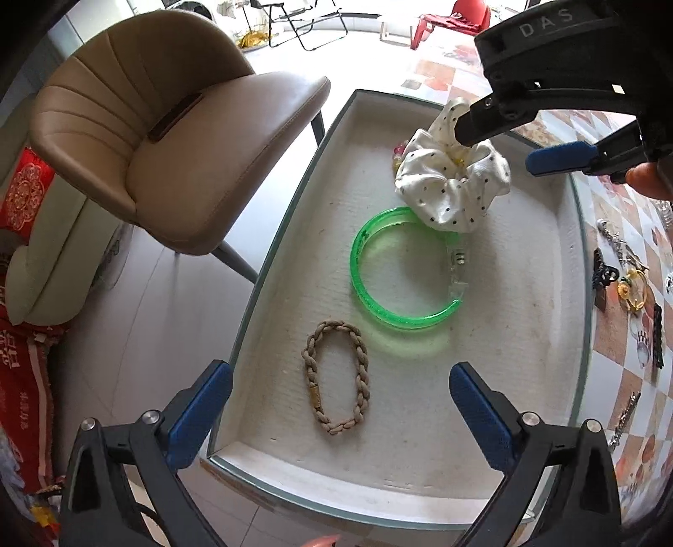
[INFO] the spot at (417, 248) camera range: 16.5 centimeters
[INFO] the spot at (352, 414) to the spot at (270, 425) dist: 5.2 centimeters
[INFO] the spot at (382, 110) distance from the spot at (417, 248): 13.2 centimeters
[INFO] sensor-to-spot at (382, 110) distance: 18.8 centimeters
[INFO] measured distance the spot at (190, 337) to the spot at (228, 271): 26.1 centimeters
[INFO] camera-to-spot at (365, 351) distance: 14.8 centimeters
